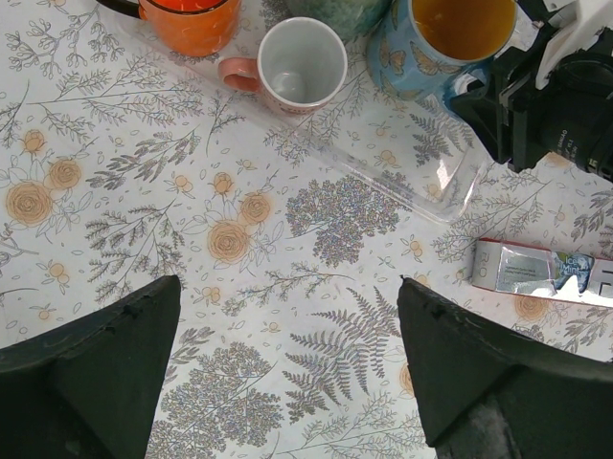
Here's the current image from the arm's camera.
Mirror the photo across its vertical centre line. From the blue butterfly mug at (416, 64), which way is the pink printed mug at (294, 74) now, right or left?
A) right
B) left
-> A)
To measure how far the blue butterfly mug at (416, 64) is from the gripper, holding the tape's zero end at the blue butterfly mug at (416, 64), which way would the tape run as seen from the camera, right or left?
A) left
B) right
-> A)
